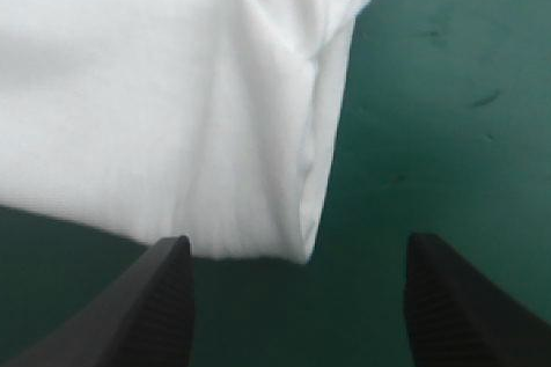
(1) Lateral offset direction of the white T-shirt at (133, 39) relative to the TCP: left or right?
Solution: I'm going with left.
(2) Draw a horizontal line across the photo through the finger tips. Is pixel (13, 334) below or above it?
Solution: In the photo, pixel (13, 334) is below the finger tips.
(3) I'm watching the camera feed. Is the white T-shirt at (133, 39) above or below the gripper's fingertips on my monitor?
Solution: The white T-shirt at (133, 39) appears above the gripper's fingertips in the 2D image.
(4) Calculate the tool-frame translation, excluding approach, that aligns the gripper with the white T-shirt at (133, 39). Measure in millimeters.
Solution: You'd move 42 mm to the left and 41 mm up.
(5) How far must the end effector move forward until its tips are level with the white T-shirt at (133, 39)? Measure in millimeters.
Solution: Roughly 46 mm ahead of the tips.
